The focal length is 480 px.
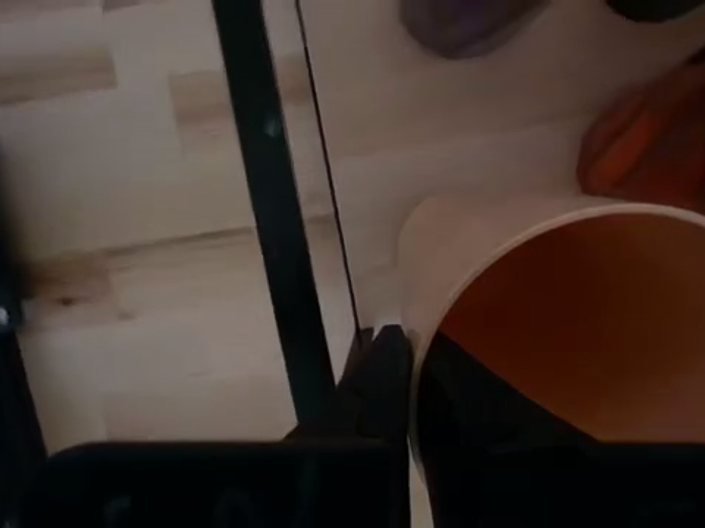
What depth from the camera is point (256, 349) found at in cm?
30.4

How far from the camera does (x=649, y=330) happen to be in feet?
0.41

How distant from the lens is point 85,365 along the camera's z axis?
1.026ft

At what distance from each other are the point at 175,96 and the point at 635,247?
258 mm

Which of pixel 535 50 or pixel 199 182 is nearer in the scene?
pixel 535 50

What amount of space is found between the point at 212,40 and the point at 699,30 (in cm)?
25.4

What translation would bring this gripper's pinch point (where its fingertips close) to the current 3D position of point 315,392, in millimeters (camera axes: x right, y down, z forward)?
(-23, 12, 9)

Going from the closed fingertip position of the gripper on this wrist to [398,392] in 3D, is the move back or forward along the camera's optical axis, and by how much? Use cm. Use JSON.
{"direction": "back", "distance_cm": 3.7}

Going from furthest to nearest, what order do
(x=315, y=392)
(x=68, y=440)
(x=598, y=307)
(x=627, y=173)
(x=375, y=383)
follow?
(x=68, y=440) → (x=627, y=173) → (x=598, y=307) → (x=315, y=392) → (x=375, y=383)

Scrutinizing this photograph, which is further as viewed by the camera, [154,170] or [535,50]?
[154,170]

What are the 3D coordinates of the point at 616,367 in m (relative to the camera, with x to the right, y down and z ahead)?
(0.075, 0.029, 0.131)

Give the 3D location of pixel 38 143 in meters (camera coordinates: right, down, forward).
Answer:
(-0.189, -0.073, 0.292)

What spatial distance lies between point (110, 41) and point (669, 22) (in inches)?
11.76

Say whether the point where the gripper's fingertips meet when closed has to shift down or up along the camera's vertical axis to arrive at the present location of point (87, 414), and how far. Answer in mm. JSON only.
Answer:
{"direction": "down", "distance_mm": 80}

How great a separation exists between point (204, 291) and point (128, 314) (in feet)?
0.17

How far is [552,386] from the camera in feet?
0.46

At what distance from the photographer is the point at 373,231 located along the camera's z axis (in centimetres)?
24.7

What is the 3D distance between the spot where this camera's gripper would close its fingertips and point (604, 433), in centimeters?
5.6

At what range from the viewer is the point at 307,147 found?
258mm

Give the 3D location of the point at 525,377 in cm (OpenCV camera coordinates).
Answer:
(5.4, 3.6, 14.8)

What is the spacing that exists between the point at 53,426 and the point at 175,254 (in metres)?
0.15

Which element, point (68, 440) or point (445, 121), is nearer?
point (445, 121)

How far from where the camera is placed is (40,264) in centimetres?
30.3

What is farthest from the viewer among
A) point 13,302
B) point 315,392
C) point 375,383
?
point 13,302

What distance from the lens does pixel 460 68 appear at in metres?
0.23

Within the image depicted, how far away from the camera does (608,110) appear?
230 mm

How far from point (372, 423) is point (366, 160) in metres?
0.20
